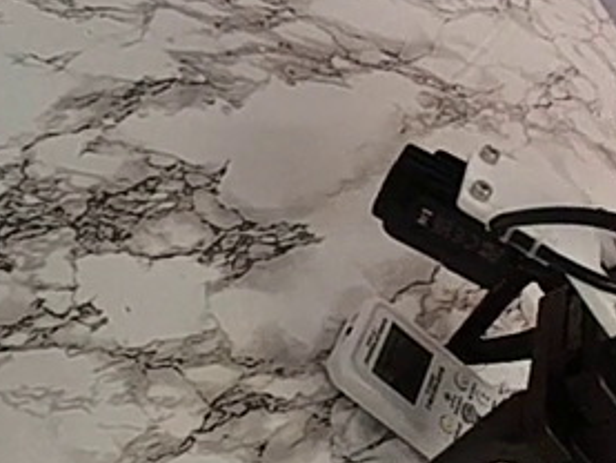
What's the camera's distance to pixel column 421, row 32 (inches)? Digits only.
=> 20.8
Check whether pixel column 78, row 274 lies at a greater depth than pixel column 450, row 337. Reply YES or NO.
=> NO
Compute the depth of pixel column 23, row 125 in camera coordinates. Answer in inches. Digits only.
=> 12.1
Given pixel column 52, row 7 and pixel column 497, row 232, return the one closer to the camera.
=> pixel column 497, row 232
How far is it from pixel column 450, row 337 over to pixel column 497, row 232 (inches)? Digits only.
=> 4.6
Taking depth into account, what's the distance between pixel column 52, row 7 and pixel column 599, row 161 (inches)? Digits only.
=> 17.0
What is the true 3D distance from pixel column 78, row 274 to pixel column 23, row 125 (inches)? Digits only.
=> 2.9
